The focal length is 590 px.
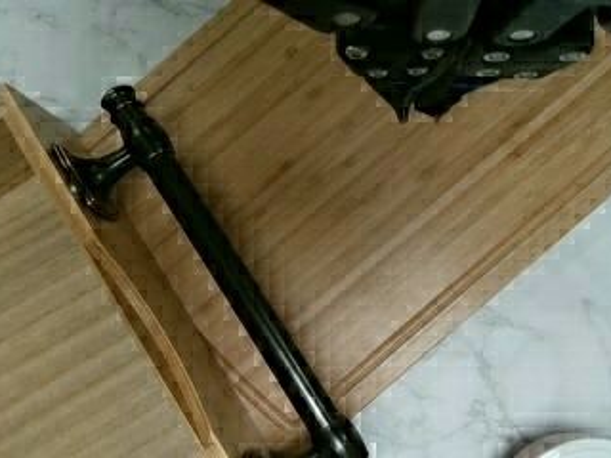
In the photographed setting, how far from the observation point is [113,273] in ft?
1.16

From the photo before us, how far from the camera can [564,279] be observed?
16.83 inches

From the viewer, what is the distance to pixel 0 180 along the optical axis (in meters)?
0.43

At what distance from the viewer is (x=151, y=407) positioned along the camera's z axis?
42.9 cm

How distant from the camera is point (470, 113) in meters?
0.43

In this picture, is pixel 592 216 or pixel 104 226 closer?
pixel 104 226

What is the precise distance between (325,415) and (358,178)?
17.0 centimetres

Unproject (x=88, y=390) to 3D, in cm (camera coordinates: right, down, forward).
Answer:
(-15.8, 11.8, 43.2)

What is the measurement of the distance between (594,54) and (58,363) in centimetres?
45.2

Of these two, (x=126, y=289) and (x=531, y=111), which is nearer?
(x=126, y=289)

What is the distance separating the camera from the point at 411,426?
42.4 centimetres

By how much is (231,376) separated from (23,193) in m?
0.21

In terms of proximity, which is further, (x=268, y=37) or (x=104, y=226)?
(x=268, y=37)

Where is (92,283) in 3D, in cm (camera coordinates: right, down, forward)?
(-15.9, 4.1, 44.0)

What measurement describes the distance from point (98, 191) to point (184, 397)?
0.14 metres

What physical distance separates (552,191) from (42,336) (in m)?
0.39

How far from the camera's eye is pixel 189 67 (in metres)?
0.45

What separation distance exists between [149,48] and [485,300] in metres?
0.32

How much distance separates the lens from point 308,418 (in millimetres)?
357

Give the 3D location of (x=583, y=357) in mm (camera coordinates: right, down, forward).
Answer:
(196, 91, 421)

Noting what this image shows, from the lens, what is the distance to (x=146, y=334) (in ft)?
1.16
